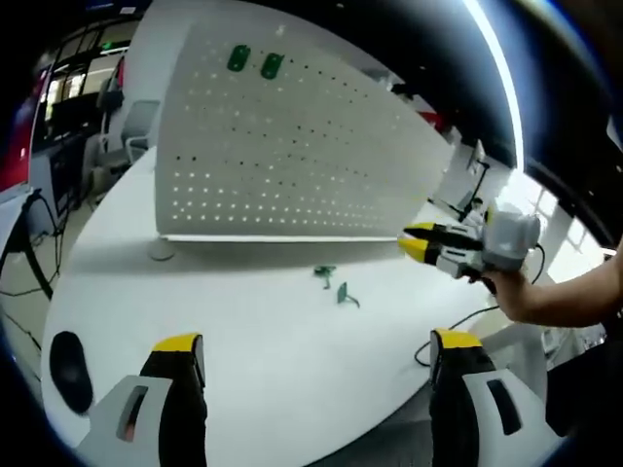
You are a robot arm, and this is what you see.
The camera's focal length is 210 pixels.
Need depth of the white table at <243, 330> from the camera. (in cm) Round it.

That's 24 centimeters.

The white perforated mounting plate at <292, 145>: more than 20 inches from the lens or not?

No.

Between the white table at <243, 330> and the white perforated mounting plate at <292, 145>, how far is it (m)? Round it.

My estimate is 0.29 meters.

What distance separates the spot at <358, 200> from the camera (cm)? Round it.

Estimated at 47 centimeters.

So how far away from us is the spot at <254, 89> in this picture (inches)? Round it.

The depth is 9 inches.

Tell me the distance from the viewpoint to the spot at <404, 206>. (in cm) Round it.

I'd say 57 centimeters.

